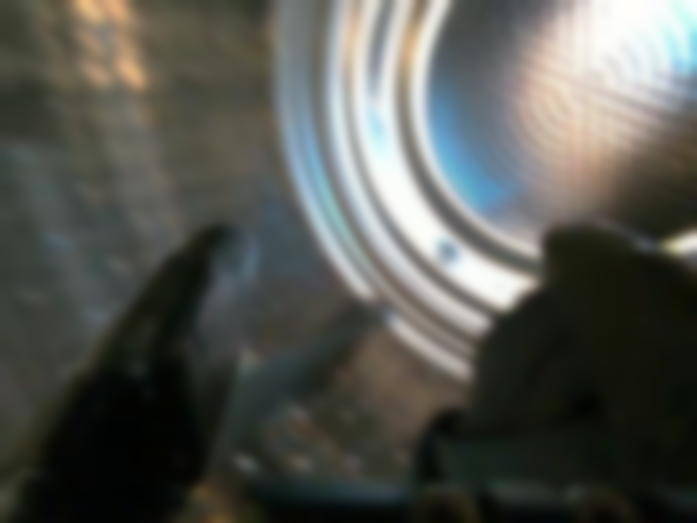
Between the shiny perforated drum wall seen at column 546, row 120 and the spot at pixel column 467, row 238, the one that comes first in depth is the shiny perforated drum wall seen at column 546, row 120.
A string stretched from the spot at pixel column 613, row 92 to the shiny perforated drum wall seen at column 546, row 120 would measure six centimetres.
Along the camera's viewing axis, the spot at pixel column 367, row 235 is fifty-two centimetres out.
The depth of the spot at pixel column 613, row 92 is thirty-nine centimetres.
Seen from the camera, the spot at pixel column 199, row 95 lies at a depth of forty-seven centimetres.
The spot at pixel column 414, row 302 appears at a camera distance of fifty centimetres.
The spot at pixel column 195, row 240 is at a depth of eight centimetres.
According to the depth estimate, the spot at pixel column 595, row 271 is eight centimetres from the camera.
